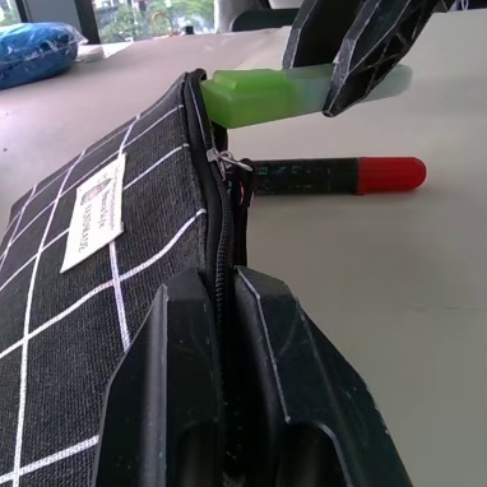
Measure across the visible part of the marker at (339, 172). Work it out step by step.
Actual span ≈ 1.8 cm
Edges: (339, 158), (339, 193)
Apparent span = 193 - 158 = 35 px
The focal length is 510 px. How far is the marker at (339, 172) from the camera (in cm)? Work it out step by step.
Distance = focal length · actual span / apparent span = 510 · 1.8 / 35 = 26.2 cm
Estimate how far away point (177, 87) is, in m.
0.192
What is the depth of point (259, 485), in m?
0.069
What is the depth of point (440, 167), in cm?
27.3
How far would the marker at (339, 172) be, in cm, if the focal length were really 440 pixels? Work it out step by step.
Distance = focal length · actual span / apparent span = 440 · 1.8 / 35 = 22.6 cm
